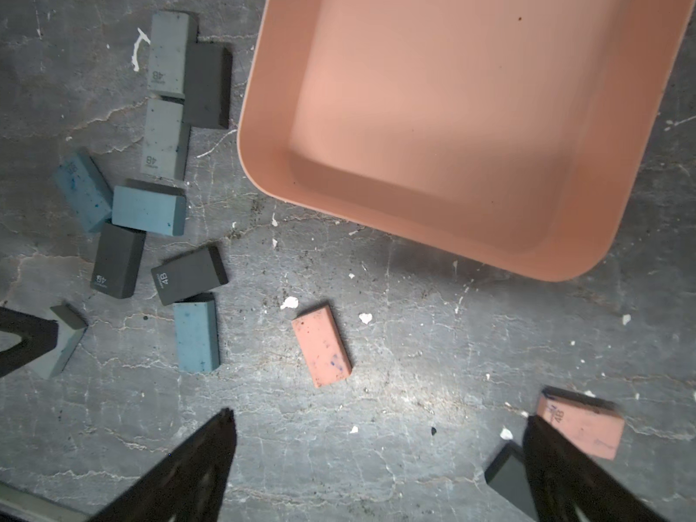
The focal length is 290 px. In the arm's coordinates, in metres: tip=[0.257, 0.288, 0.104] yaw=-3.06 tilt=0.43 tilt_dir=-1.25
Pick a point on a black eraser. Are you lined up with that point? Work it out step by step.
Black eraser: at (204, 107)
Spot straight below the gripper: (401, 338)
Gap right in the image ≈ -0.122 m
Gap up in the image ≈ 0.135 m
Image right, in the arm's axes = (cos(yaw), sin(yaw)) = (cos(-3.06), sin(-3.06)) = (-0.997, -0.082)
Image up, in the arm's axes = (-sin(yaw), cos(yaw)) = (0.082, -0.997)
Move = gap right × image right + gap up × image up = -0.122 × (-0.997, -0.082) + 0.135 × (0.082, -0.997) = (0.133, -0.125) m
Target = tip + move = (0.257, 0.288) + (0.133, -0.125) = (0.390, 0.163) m
Distance to move = √(0.133² + (-0.125)²) = 0.183 m
Lined up (within 0.02 m)? 0.183 ≥ 0.02, so no
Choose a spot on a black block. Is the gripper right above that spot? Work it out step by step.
Black block: at (120, 242)
Spot straight below the gripper: (401, 338)
Gap right in the image ≈ -0.185 m
Gap up in the image ≈ 0.057 m
Image right, in the arm's axes = (cos(yaw), sin(yaw)) = (cos(-3.06), sin(-3.06)) = (-0.997, -0.082)
Image up, in the arm's axes = (-sin(yaw), cos(yaw)) = (0.082, -0.997)
Move = gap right × image right + gap up × image up = -0.185 × (-0.997, -0.082) + 0.057 × (0.082, -0.997) = (0.189, -0.042) m
Target = tip + move = (0.257, 0.288) + (0.189, -0.042) = (0.446, 0.246) m
Distance to move = √(0.189² + (-0.042)²) = 0.194 m
Lined up (within 0.02 m)? 0.194 ≥ 0.02, so no
